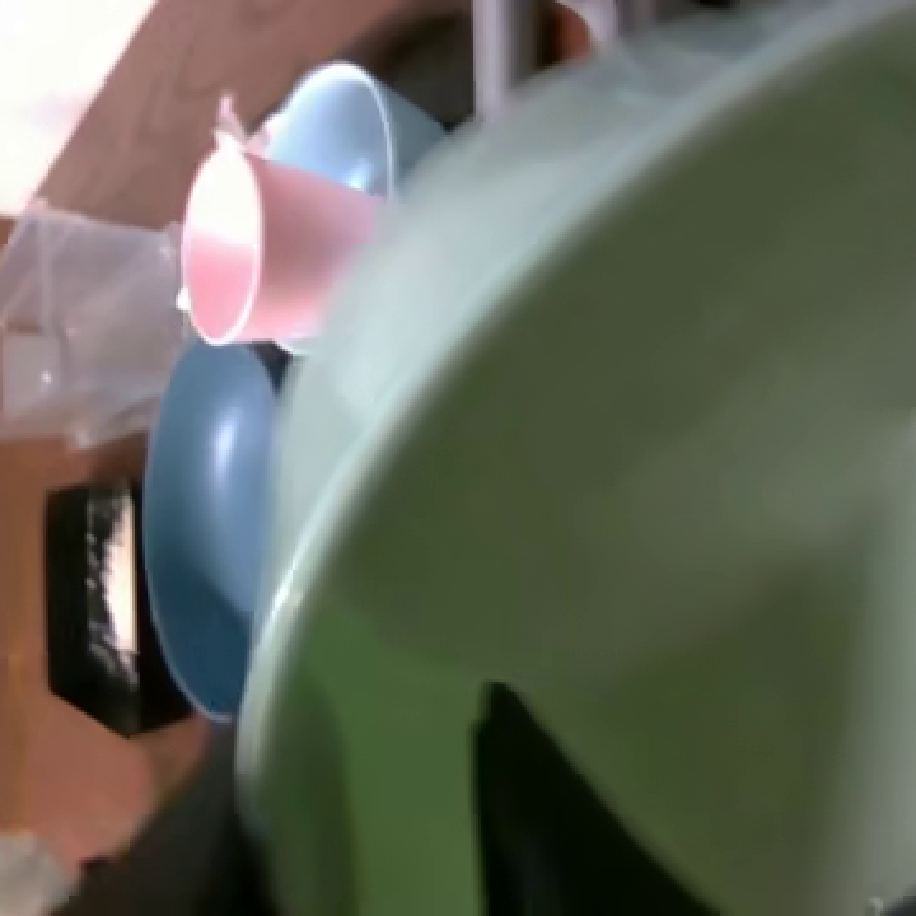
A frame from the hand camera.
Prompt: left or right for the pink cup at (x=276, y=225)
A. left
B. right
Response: A

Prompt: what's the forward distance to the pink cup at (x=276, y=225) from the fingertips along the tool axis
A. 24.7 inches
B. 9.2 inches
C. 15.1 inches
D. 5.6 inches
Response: B

